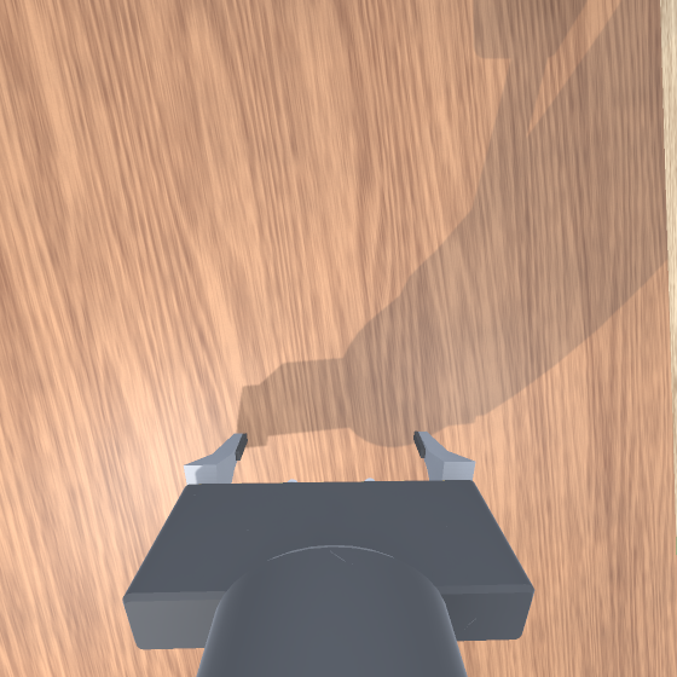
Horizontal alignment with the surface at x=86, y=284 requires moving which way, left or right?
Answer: left
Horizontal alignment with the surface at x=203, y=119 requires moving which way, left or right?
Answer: left
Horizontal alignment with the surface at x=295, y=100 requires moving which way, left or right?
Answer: left
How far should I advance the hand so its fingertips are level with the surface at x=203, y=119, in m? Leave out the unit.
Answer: 0.041
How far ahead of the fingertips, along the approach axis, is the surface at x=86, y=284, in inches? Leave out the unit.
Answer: 0.5
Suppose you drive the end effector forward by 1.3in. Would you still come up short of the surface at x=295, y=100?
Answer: Yes.
